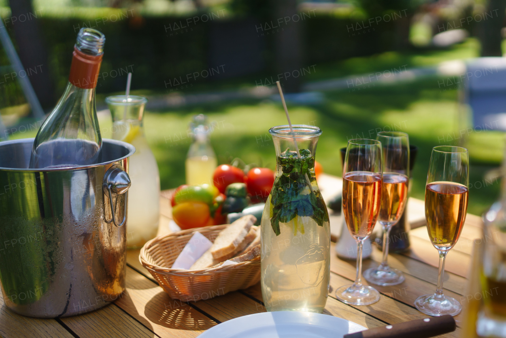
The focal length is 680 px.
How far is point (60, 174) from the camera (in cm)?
84.3
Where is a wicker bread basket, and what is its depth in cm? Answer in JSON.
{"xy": [195, 279], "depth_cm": 89.2}
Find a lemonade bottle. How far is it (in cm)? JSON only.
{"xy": [137, 169], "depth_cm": 110.2}
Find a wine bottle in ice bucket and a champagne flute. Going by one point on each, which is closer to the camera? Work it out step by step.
Wine bottle in ice bucket: at (74, 112), depth ≈ 98.4 cm
Champagne flute: at (444, 217), depth ≈ 87.4 cm
Comparison: 87.4 < 98.4
Closer: champagne flute
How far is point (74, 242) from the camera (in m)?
0.862
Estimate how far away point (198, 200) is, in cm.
116.0
